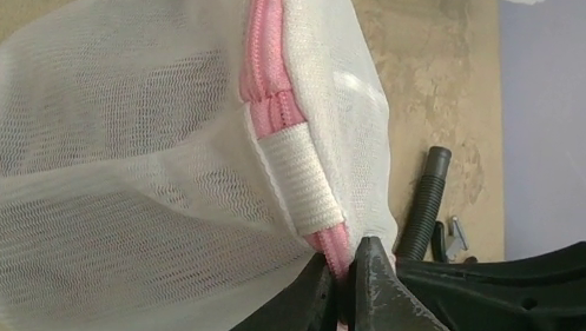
Find the depth of the spot at pixel [560, 240]. Reply in plain English.
=> It's 656 millimetres away.
How far is the spot at pixel [284, 136] from me, looking through this camera? Reply in plain English.
=> 120 millimetres or so.
Depth-wise, the spot at pixel [61, 57] or the spot at pixel [360, 313]: which comes first? Reply in plain English.
=> The spot at pixel [360, 313], by the look of it.
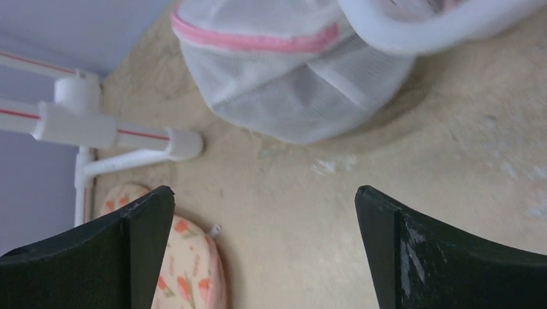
Find the depth of the spot at pixel [284, 255]. Reply in plain English.
=> It's 296 millimetres away.
How far is the spot at pixel [412, 136] from me, looking through this camera? Reply in plain English.
=> 233 millimetres or so.
Depth-wise, the spot at pixel [343, 152] or the spot at pixel [134, 170]: which comes first? Reply in plain English.
=> The spot at pixel [343, 152], by the look of it.
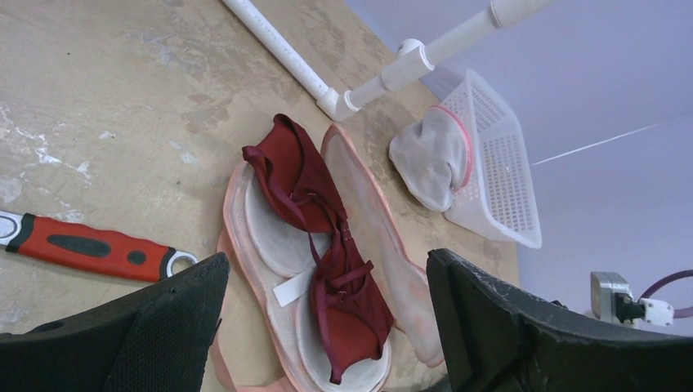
Find the depth of the spot at pixel [500, 229]. Reply in plain English.
=> It's 617 millimetres away.
How far is the spot at pixel [530, 168] from me, looking through this camera? Reply in plain English.
=> 1029 millimetres or so.
Depth-wise, the spot at pixel [630, 103] or the spot at pixel [259, 25]: which comes first? Reply in plain English.
=> The spot at pixel [259, 25], by the look of it.
